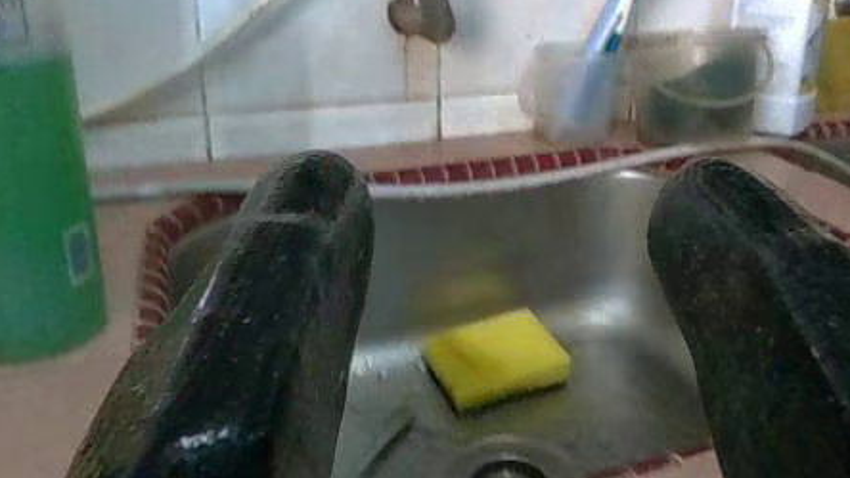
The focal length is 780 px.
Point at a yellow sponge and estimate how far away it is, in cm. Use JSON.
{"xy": [492, 360], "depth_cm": 58.5}
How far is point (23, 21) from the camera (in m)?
0.310
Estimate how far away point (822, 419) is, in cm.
6.4
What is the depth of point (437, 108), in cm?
66.5
